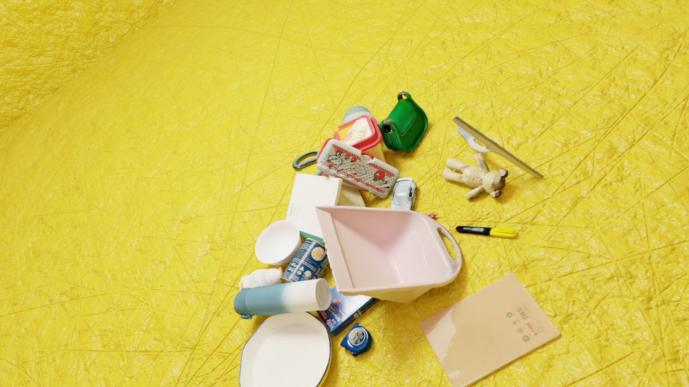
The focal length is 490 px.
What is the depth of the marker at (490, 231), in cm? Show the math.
Edges: (456, 229), (516, 233)
True span across the view: about 12.6 cm
Span in the image = sqrt((516 - 456)^2 + (233 - 229)^2) = 60 px
Depth = focal length * true span / span in the image = 490 * 12.6 / 60 = 102.9 cm
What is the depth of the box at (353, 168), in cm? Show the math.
Edges: (320, 152), (394, 185)
True span across the view: about 18.9 cm
Span in the image = sqrt((394 - 320)^2 + (185 - 152)^2) = 81 px
Depth = focal length * true span / span in the image = 490 * 18.9 / 81 = 114.3 cm
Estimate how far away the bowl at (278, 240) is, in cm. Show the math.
Edges: (255, 243), (301, 243)
True span across the view: about 10.9 cm
Span in the image = 301 - 255 = 46 px
Depth = focal length * true span / span in the image = 490 * 10.9 / 46 = 116.1 cm
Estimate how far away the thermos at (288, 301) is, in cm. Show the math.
Edges: (233, 304), (331, 294)
True span across the view: about 20.7 cm
Span in the image = sqrt((331 - 233)^2 + (304 - 294)^2) = 99 px
Depth = focal length * true span / span in the image = 490 * 20.7 / 99 = 102.5 cm
